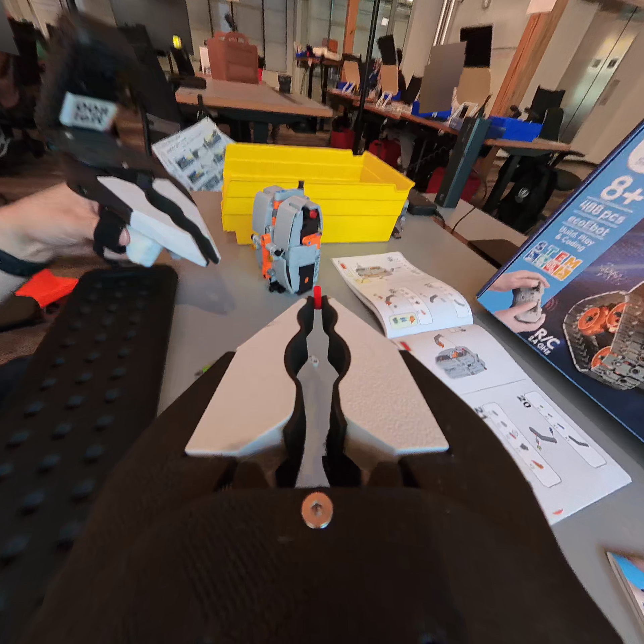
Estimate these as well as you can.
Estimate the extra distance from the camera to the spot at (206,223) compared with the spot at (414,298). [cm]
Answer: ~13.8 cm
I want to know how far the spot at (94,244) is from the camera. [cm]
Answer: ~25.6 cm
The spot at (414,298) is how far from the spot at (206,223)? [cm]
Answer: ~37.5 cm
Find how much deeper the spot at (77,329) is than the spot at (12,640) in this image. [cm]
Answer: ~12.9 cm
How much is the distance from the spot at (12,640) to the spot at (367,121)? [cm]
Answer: ~440.6 cm
